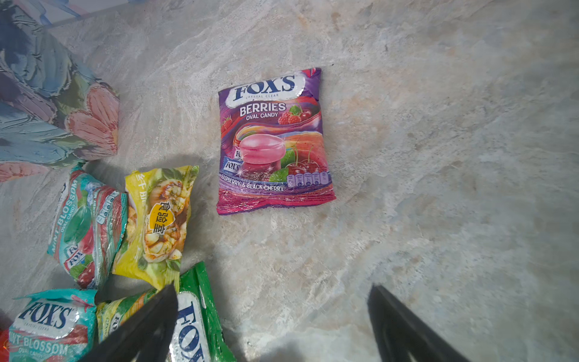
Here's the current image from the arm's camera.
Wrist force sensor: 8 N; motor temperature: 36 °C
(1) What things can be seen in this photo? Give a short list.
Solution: Candy and snack packets, floral-patterned material, a marbled surface, blurred gripper fingers
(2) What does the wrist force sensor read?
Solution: The wrist force sensor reads 8 N.
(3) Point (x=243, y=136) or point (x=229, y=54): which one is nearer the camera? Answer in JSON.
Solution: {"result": "point (x=243, y=136)"}
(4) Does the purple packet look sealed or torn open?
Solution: Sealed
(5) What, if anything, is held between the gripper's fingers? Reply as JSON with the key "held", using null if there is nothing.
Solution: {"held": null}
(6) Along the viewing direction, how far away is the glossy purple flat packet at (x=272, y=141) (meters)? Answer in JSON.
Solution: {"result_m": 0.212}
